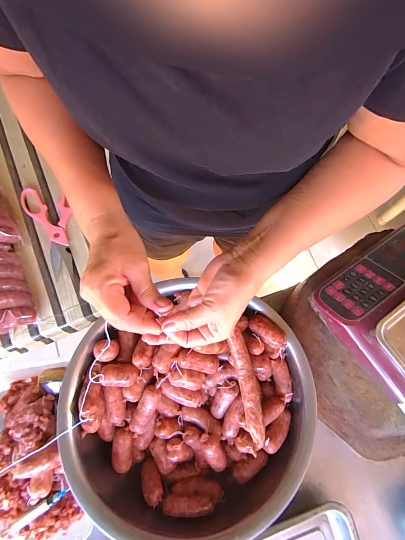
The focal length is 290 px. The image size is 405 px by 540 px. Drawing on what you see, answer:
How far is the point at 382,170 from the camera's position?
0.31 m

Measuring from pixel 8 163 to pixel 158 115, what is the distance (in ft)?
1.71

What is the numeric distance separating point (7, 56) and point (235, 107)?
24.0 centimetres

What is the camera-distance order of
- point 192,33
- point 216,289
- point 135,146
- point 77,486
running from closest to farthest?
1. point 192,33
2. point 135,146
3. point 216,289
4. point 77,486

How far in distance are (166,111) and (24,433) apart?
1.679 feet

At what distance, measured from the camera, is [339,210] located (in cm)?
31.4

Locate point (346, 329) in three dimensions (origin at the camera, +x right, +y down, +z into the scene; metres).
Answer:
(0.227, 0.095, 0.442)

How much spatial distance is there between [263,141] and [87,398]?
0.41 meters

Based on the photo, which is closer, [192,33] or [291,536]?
[192,33]

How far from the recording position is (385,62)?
0.18m

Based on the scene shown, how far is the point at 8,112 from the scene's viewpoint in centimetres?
63.5

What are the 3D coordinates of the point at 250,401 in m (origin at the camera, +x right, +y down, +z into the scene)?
(0.074, 0.198, 0.425)

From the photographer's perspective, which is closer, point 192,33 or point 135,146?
point 192,33

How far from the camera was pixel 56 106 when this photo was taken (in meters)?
0.32

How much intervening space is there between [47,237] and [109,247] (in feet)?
1.08

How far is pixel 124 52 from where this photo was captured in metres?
0.19

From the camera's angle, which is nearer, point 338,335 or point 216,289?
point 216,289

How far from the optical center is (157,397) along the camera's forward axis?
17.64 inches

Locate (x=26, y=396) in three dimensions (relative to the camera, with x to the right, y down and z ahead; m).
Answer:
(-0.288, 0.209, 0.489)

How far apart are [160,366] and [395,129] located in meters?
0.41

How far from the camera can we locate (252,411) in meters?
0.42

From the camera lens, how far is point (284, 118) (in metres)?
0.20

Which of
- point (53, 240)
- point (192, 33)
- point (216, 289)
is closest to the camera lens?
point (192, 33)
